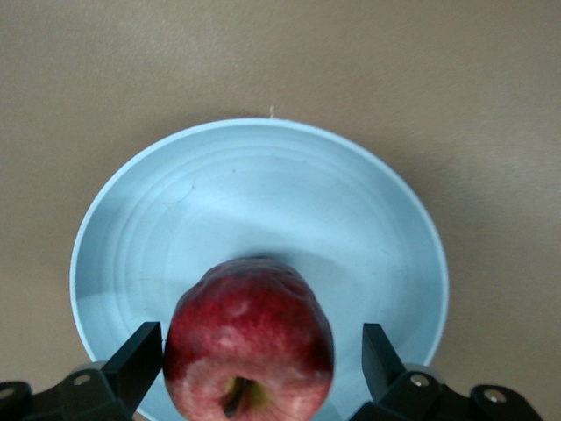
Checking the spot at pixel x=344, y=19 against the spot at pixel x=6, y=270, the farther from the camera turns out to be the spot at pixel x=6, y=270.
Checking the spot at pixel x=156, y=263 against the spot at pixel x=172, y=142, the farther from the camera turns out to be the spot at pixel x=156, y=263.
Of the spot at pixel x=456, y=381 and the spot at pixel x=459, y=17, the camera is farther from the spot at pixel x=456, y=381.
Measured from the camera, the spot at pixel x=372, y=226 is 7 inches away.
The actual distance between the spot at pixel x=459, y=17 and the spot at pixel x=372, y=226 is close to 4 inches.
